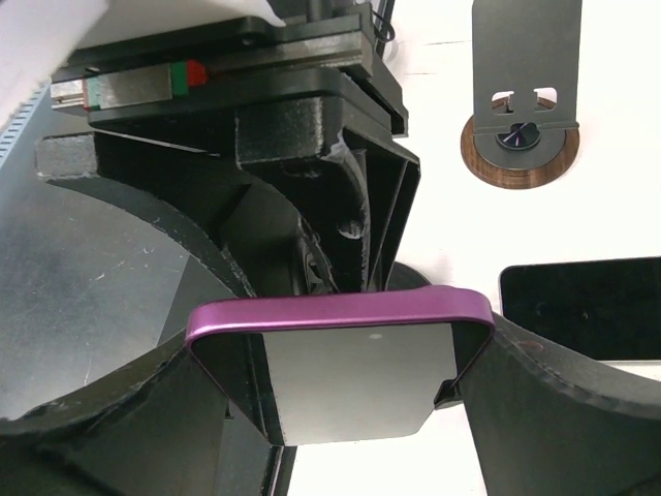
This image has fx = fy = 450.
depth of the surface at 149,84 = 0.101 m.
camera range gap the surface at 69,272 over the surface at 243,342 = 0.359 m.
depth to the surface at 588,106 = 0.365 m.
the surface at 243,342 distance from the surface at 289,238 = 0.089 m.
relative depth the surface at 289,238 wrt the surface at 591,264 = -0.114 m.
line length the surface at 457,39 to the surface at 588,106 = 0.150 m.
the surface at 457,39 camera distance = 0.445 m.
